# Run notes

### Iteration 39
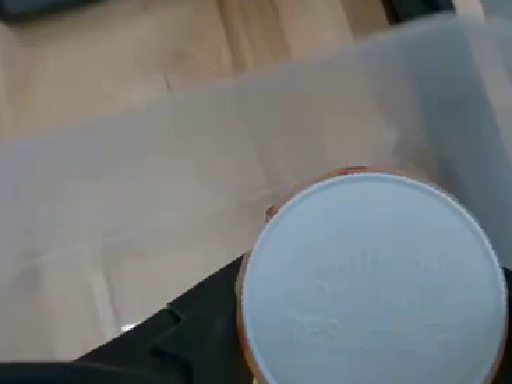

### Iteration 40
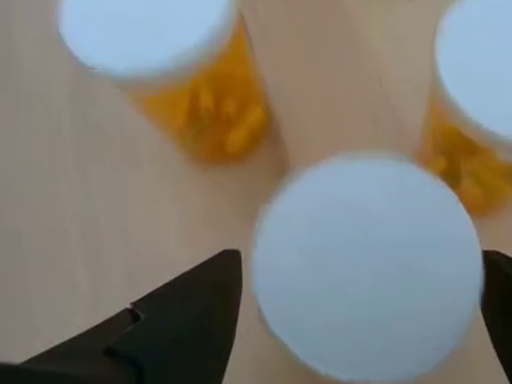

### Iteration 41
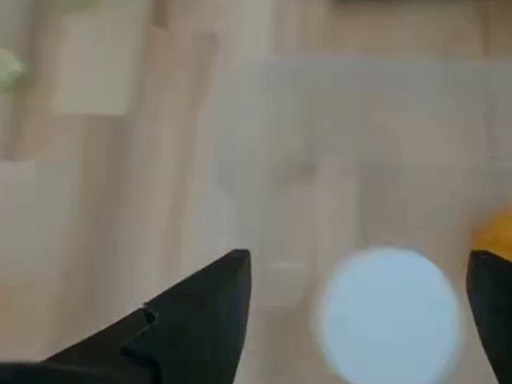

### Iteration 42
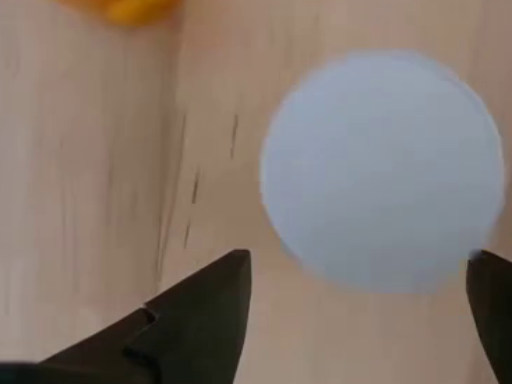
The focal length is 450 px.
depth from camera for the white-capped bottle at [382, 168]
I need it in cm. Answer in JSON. {"estimate_cm": 8.0}
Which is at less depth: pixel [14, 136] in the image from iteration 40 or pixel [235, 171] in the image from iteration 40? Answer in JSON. {"estimate": "pixel [235, 171] in the image from iteration 40"}
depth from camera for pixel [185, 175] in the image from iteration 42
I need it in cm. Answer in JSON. {"estimate_cm": 15.3}
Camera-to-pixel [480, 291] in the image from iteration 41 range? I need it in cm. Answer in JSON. {"estimate_cm": 9.2}
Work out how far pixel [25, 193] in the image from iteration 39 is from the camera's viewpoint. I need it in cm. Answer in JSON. {"estimate_cm": 18.4}
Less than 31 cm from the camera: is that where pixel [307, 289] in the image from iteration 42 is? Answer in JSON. {"estimate": true}
